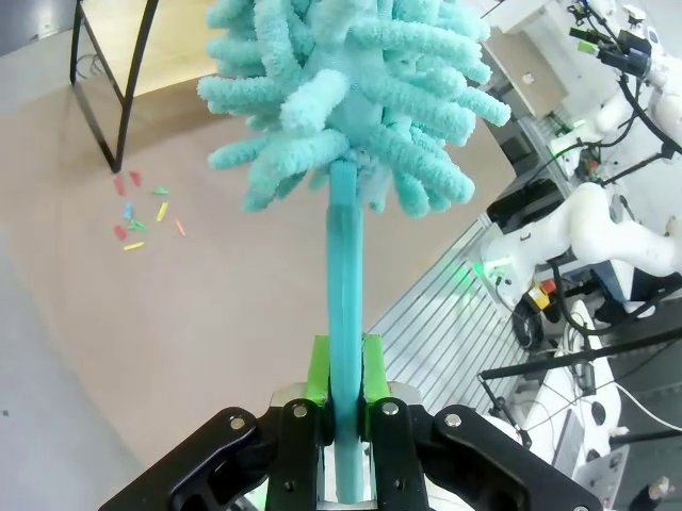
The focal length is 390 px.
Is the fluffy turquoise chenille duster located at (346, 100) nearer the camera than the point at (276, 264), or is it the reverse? the fluffy turquoise chenille duster located at (346, 100)
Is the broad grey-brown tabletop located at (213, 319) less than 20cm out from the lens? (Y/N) N
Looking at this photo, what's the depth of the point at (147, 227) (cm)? approx. 48.4cm
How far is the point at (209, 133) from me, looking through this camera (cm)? approx. 57.8cm
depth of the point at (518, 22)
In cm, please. approx. 187.4cm
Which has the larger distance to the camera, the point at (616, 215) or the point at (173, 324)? the point at (616, 215)
